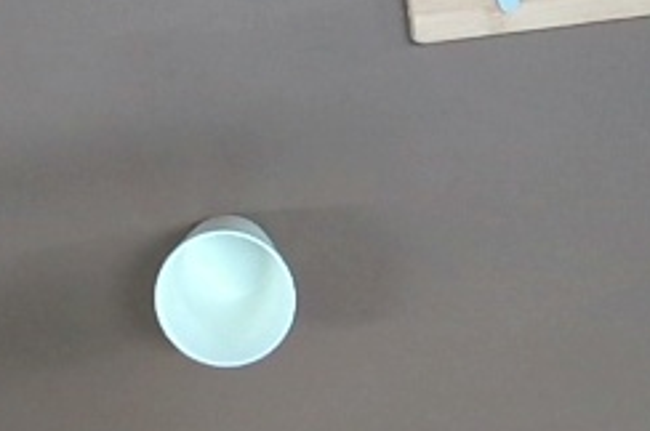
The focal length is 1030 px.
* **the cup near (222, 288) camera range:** 57.6 centimetres.
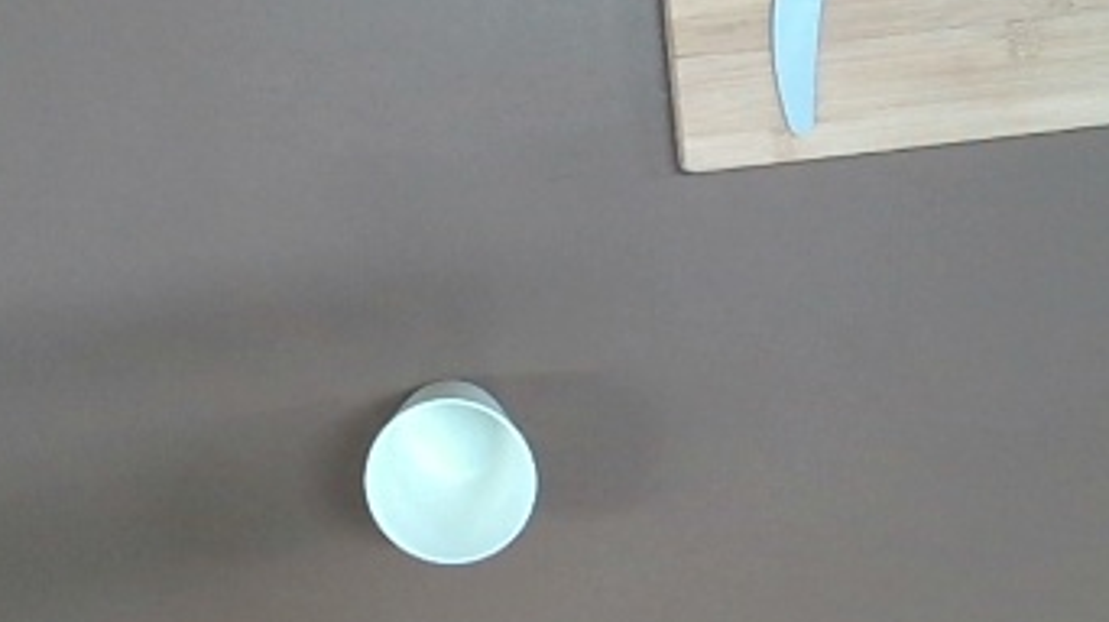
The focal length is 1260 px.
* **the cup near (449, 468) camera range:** 57.3 centimetres.
